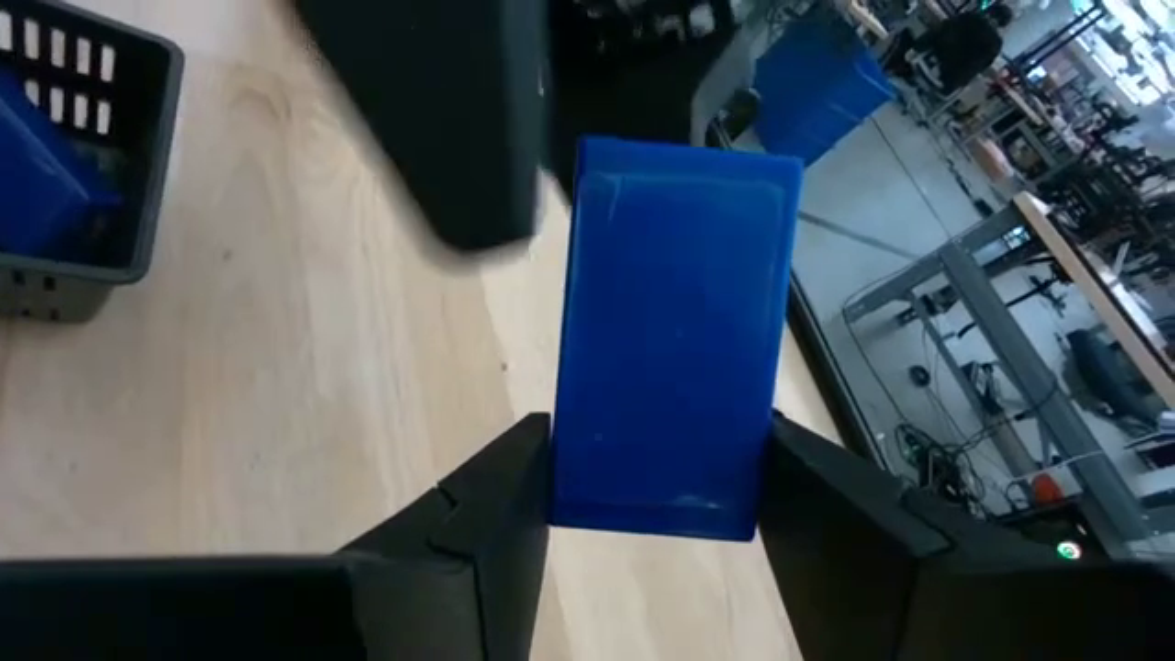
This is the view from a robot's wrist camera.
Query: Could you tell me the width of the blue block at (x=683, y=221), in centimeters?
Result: 3.3 centimeters
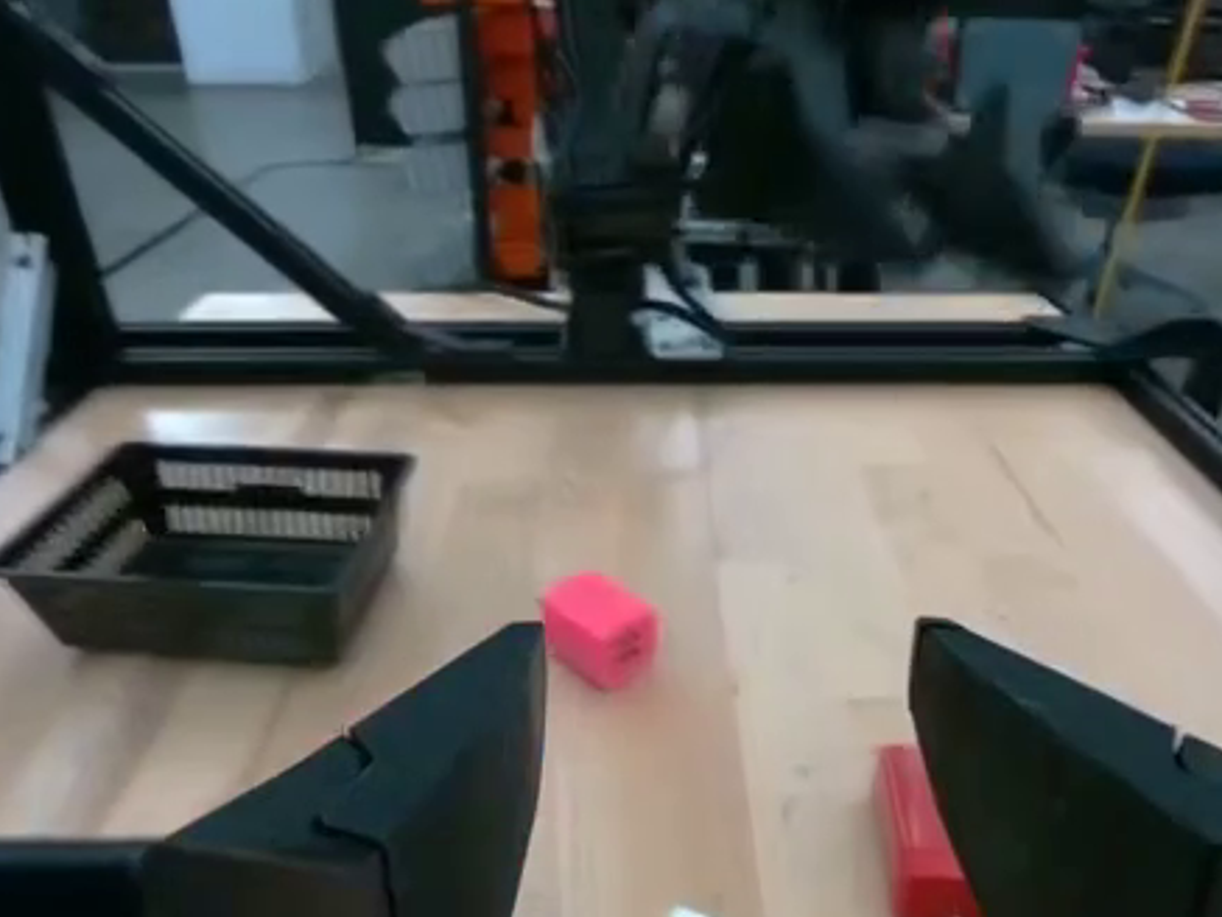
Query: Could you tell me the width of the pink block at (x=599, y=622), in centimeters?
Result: 5.3 centimeters
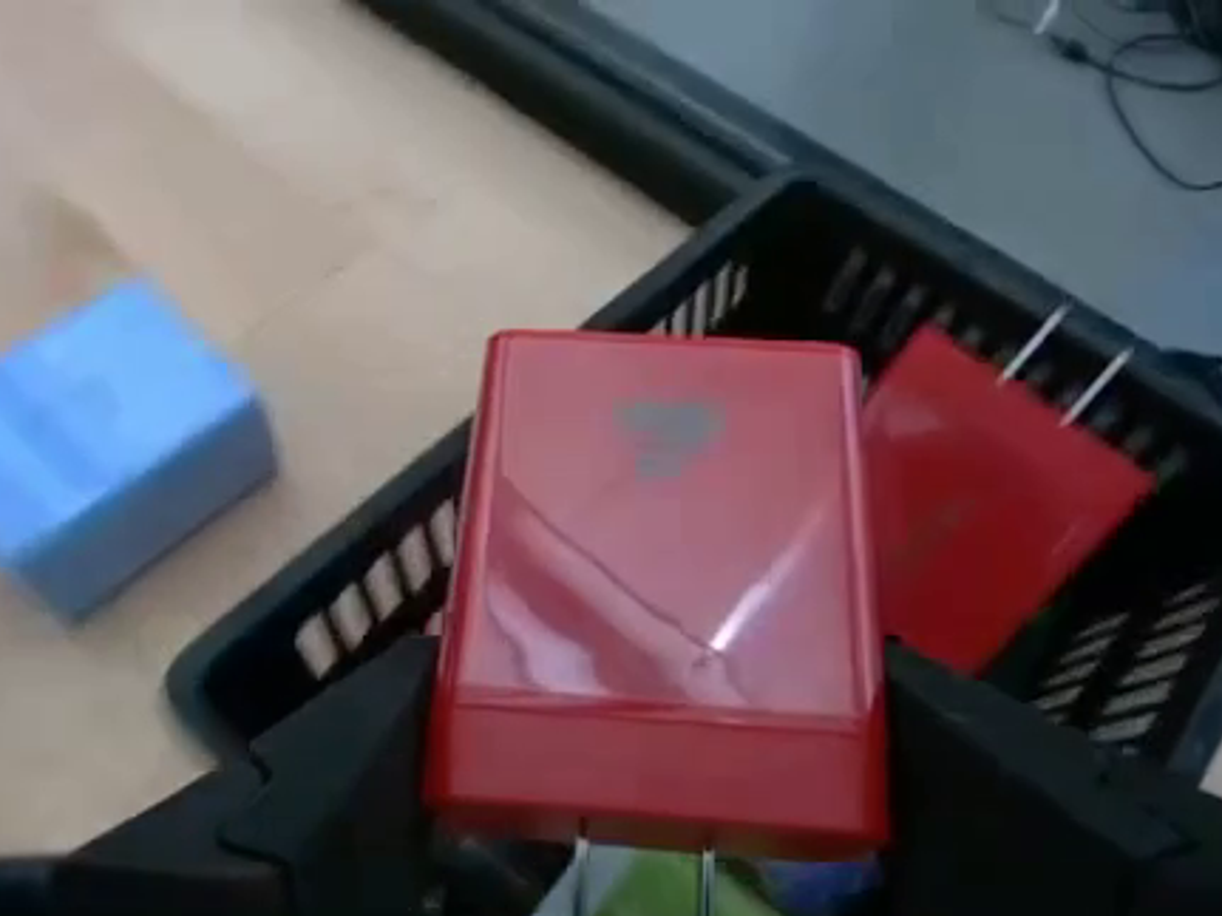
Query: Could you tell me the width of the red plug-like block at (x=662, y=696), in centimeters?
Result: 4.3 centimeters
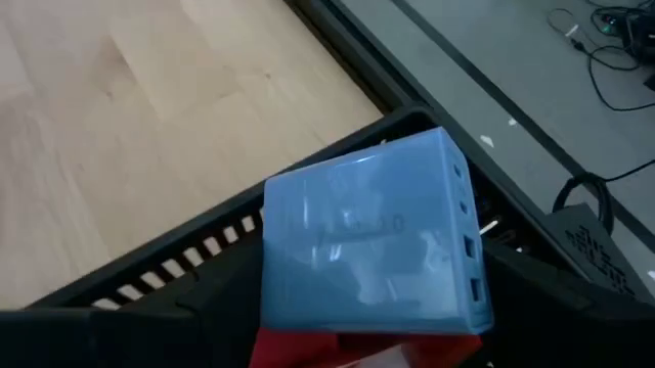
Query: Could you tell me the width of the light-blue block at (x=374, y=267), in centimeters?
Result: 5.8 centimeters
